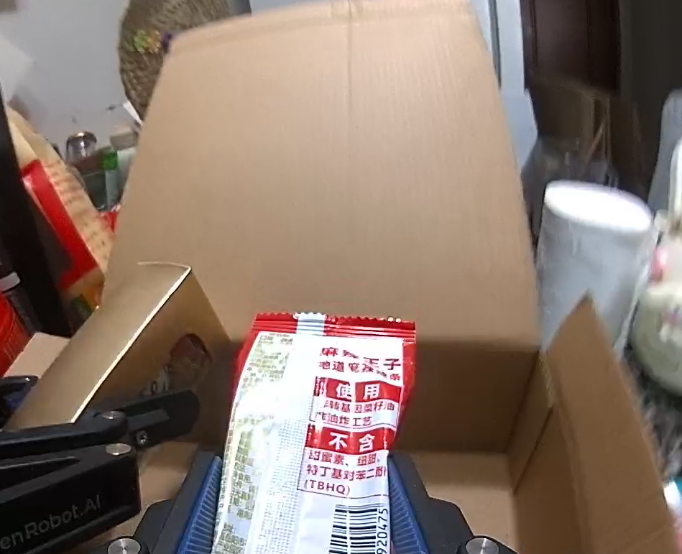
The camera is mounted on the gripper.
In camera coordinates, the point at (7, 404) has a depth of 12.7 cm.
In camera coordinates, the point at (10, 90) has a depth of 36.2 cm.
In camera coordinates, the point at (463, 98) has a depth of 23.0 cm.
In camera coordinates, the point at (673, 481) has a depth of 20.7 cm.
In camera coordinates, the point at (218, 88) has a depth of 26.4 cm.
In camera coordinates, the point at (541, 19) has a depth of 280.1 cm.
